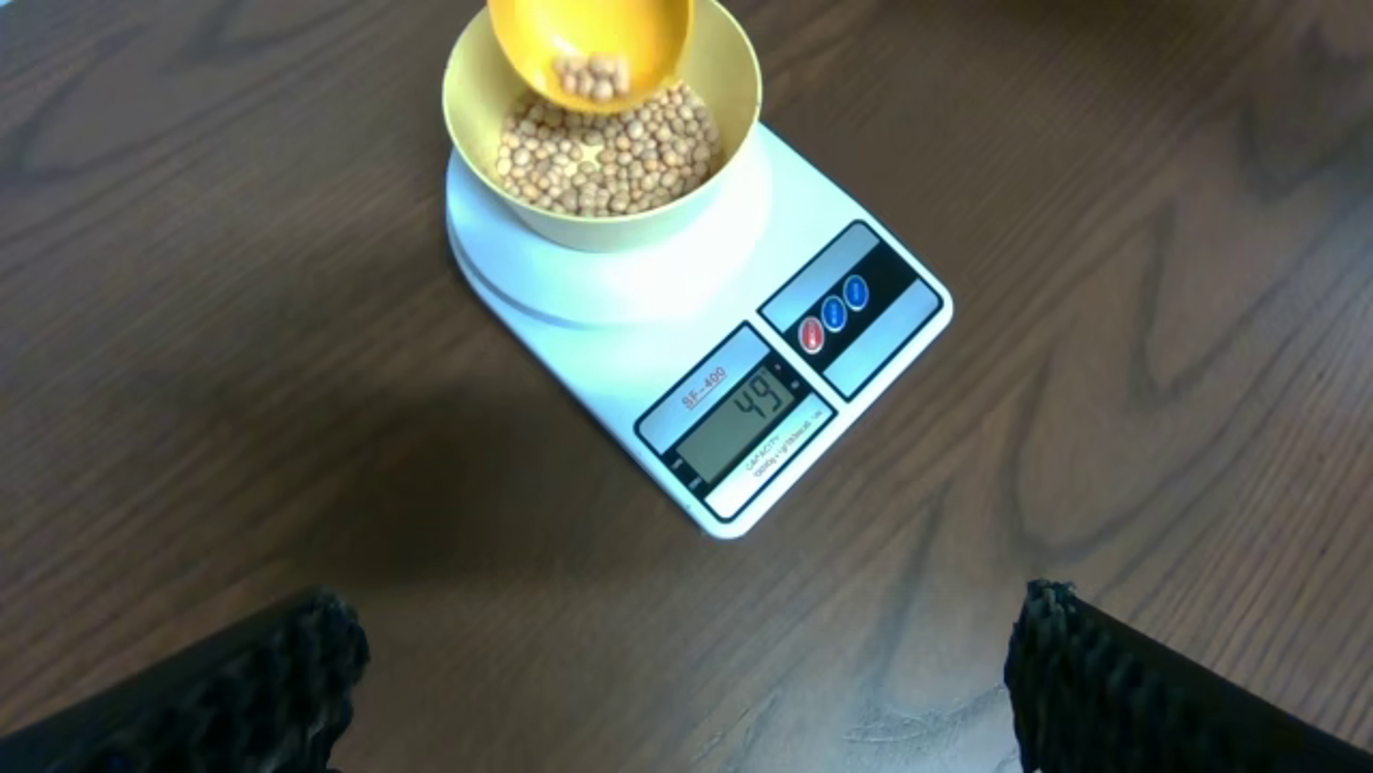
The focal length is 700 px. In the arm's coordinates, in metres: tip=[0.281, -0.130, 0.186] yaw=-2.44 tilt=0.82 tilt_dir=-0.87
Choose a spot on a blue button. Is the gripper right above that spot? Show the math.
Blue button: at (854, 288)
Spot straight below the gripper: (684, 647)
Gap right in the picture ≈ 0.072 m
Gap up in the picture ≈ 0.147 m
Picture right, in the arm's axes = (cos(yaw), sin(yaw)) = (cos(-2.44), sin(-2.44)) = (-0.764, -0.645)
Picture up, in the arm's axes = (-sin(yaw), cos(yaw)) = (0.645, -0.764)
Move = gap right × picture right + gap up × picture up = 0.072 × (-0.764, -0.645) + 0.147 × (0.645, -0.764) = (0.040, -0.159) m
Goal = tip + move = (0.281, -0.130) + (0.040, -0.159) = (0.321, -0.289) m
Distance to move = √(0.040² + (-0.159)²) = 0.164 m
Lined up (within 0.02 m)? 0.164 ≥ 0.02, so no
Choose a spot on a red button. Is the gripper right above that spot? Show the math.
Red button: at (812, 331)
Spot straight below the gripper: (684, 647)
Gap right in the picture ≈ 0.052 m
Gap up in the picture ≈ 0.127 m
Picture right, in the arm's axes = (cos(yaw), sin(yaw)) = (cos(-2.44), sin(-2.44)) = (-0.764, -0.645)
Picture up, in the arm's axes = (-sin(yaw), cos(yaw)) = (0.645, -0.764)
Move = gap right × picture right + gap up × picture up = 0.052 × (-0.764, -0.645) + 0.127 × (0.645, -0.764) = (0.042, -0.131) m
Goal = tip + move = (0.281, -0.130) + (0.042, -0.131) = (0.323, -0.261) m
Distance to move = √(0.042² + (-0.131)²) = 0.138 m
Lined up (within 0.02 m)? 0.138 ≥ 0.02, so no
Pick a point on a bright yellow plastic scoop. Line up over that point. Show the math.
Bright yellow plastic scoop: at (560, 35)
Spot straight below the gripper: (684, 647)
Gap right in the picture ≈ -0.050 m
Gap up in the picture ≈ 0.216 m
Picture right, in the arm's axes = (cos(yaw), sin(yaw)) = (cos(-2.44), sin(-2.44)) = (-0.764, -0.645)
Picture up, in the arm's axes = (-sin(yaw), cos(yaw)) = (0.645, -0.764)
Move = gap right × picture right + gap up × picture up = -0.050 × (-0.764, -0.645) + 0.216 × (0.645, -0.764) = (0.178, -0.133) m
Goal = tip + move = (0.281, -0.130) + (0.178, -0.133) = (0.459, -0.263) m
Distance to move = √(0.178² + (-0.133)²) = 0.222 m
Lined up to begin with (within 0.02 m)? 0.222 ≥ 0.02, so no
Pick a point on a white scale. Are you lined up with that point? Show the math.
White scale: at (726, 336)
Spot straight below the gripper: (684, 647)
Gap right in the picture ≈ 0.015 m
Gap up in the picture ≈ 0.123 m
Picture right, in the arm's axes = (cos(yaw), sin(yaw)) = (cos(-2.44), sin(-2.44)) = (-0.764, -0.645)
Picture up, in the arm's axes = (-sin(yaw), cos(yaw)) = (0.645, -0.764)
Move = gap right × picture right + gap up × picture up = 0.015 × (-0.764, -0.645) + 0.123 × (0.645, -0.764) = (0.068, -0.104) m
Goal = tip + move = (0.281, -0.130) + (0.068, -0.104) = (0.349, -0.234) m
Distance to move = √(0.068² + (-0.104)²) = 0.124 m
Lined up (within 0.02 m)? 0.124 ≥ 0.02, so no
